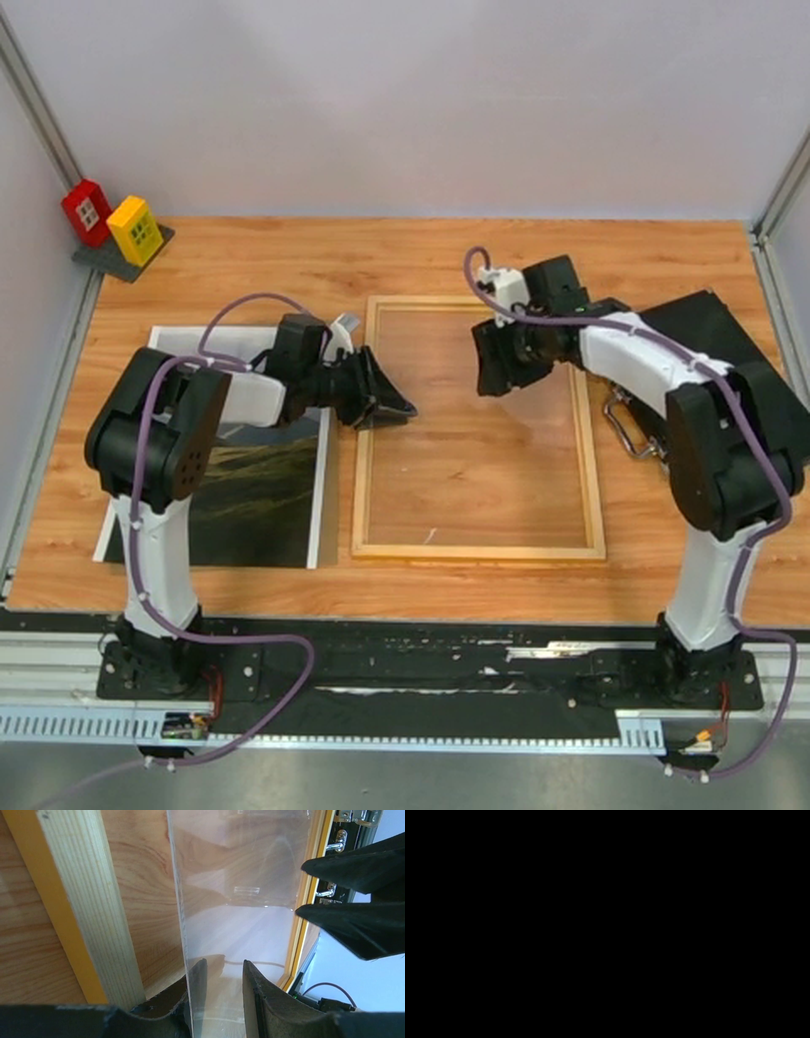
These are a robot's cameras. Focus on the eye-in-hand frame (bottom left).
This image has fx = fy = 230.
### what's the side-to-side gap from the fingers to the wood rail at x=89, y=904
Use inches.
left 1.4

